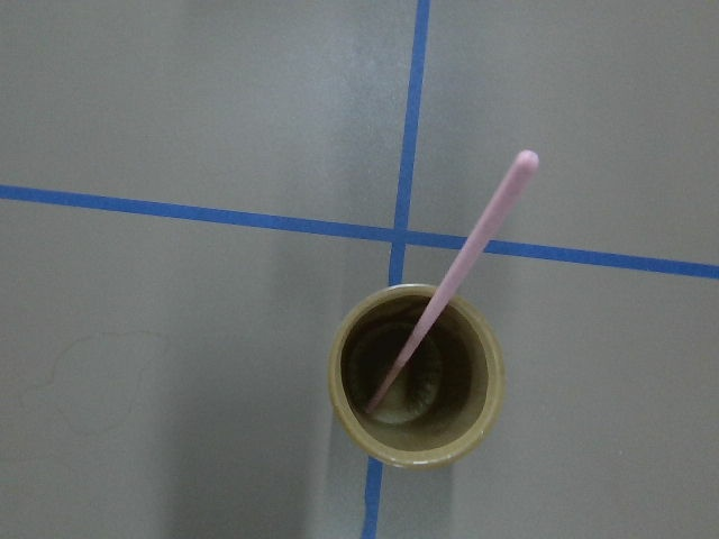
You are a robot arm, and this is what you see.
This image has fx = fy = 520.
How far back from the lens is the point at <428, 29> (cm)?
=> 40.7
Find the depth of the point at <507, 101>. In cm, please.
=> 39.7
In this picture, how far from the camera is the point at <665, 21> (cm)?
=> 41.0
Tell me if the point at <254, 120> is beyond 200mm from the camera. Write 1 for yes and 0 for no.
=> 1
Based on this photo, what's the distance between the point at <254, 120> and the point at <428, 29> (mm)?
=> 154
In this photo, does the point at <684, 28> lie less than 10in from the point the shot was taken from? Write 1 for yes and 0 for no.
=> 0
